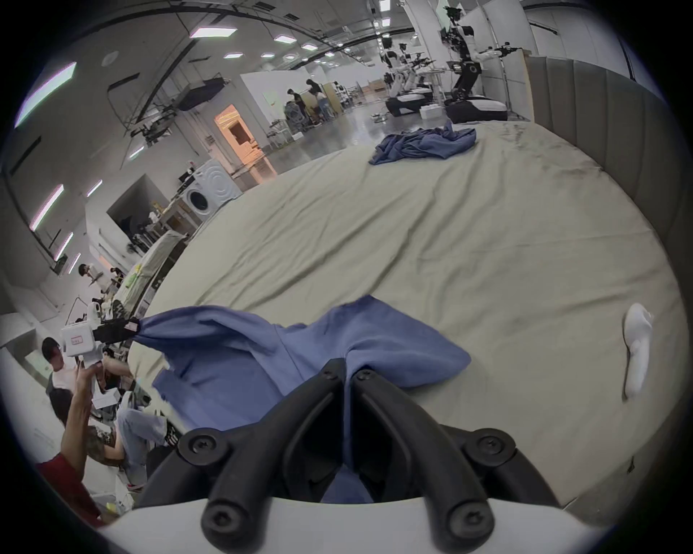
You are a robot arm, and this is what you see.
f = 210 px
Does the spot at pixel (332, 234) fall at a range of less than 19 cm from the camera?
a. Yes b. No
b. No
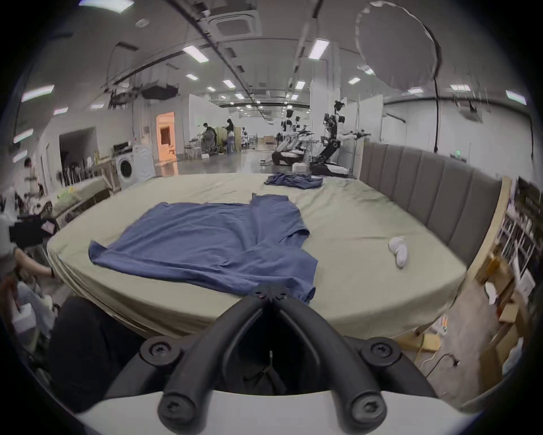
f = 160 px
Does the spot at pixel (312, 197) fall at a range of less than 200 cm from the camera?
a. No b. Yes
b. Yes
